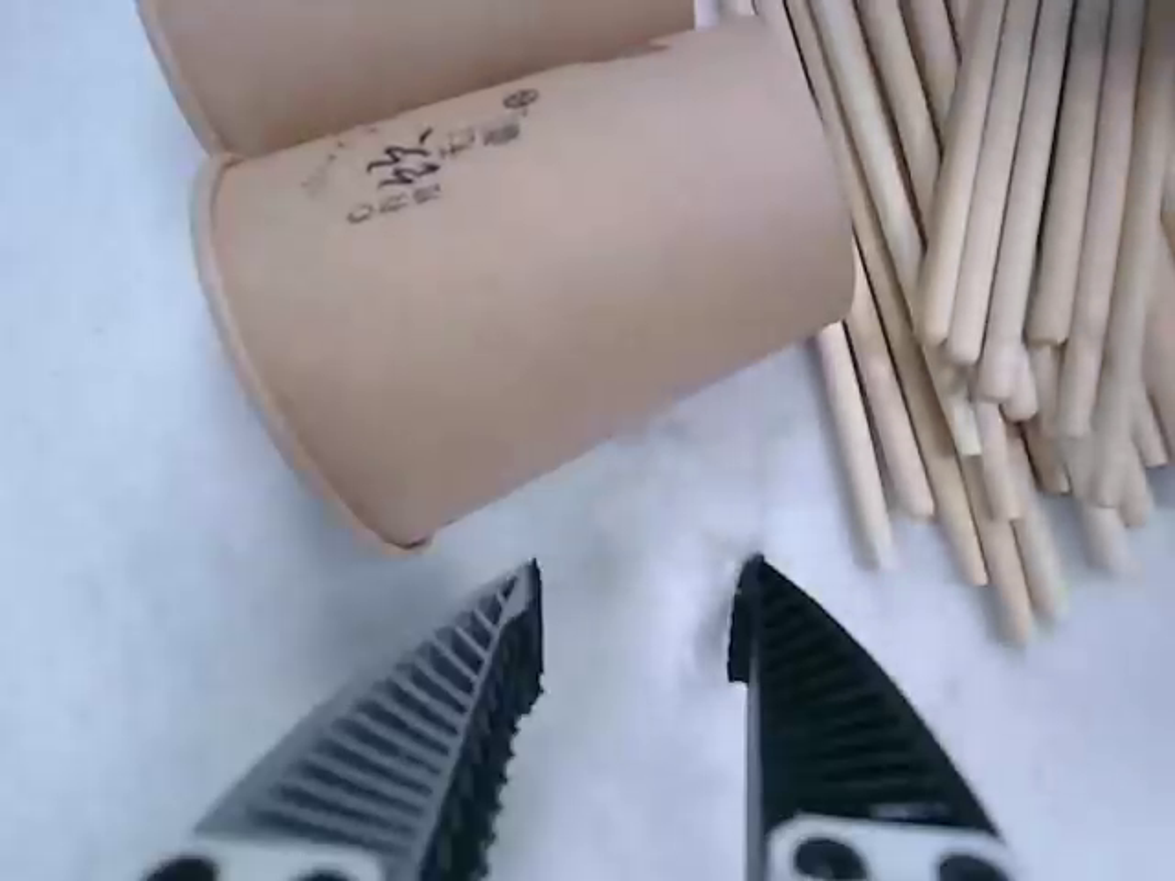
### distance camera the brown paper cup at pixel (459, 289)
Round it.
The camera is 10 cm from the brown paper cup at pixel (459, 289).

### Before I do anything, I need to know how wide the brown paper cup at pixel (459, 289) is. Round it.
Looks like 5 cm.

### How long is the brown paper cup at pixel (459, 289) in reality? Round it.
It's 8 cm long.

